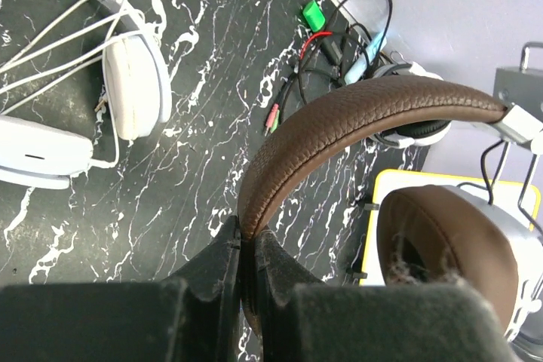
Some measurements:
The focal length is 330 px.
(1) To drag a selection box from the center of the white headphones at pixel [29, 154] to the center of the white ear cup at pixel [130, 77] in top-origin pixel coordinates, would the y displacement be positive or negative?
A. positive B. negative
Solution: B.
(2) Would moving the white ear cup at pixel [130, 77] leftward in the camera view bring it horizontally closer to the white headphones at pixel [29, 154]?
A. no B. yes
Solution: B.
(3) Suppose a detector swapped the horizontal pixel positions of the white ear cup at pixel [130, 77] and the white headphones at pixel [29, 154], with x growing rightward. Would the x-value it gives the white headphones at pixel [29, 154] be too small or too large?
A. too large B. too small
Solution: A.
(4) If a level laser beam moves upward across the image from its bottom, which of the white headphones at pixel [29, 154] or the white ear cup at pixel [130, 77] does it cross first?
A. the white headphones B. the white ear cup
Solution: A.
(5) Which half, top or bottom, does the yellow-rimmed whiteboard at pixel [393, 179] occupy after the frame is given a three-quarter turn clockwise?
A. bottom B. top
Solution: B.
